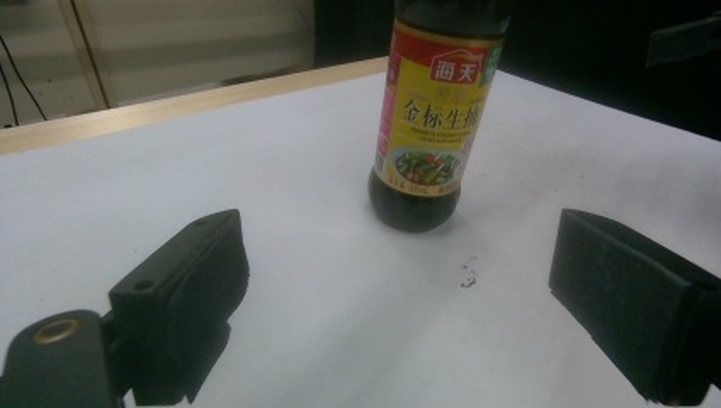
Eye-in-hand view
| point-to-point distance the bottle located at column 431, row 119–the point at column 682, row 286 | 155 mm |
| Euclidean the point at column 417, row 53–the point at column 337, row 58 | 1388 mm |
| the bottle located at column 431, row 119 depth value | 204 mm |
| estimated 3D distance, the point at column 497, row 364 to the point at column 48, row 104 | 1471 mm |
| sensor-to-point at column 417, row 53 distance | 188 mm |
| farther object (the point at column 682, row 286 | the point at column 48, row 104) | the point at column 48, row 104 |
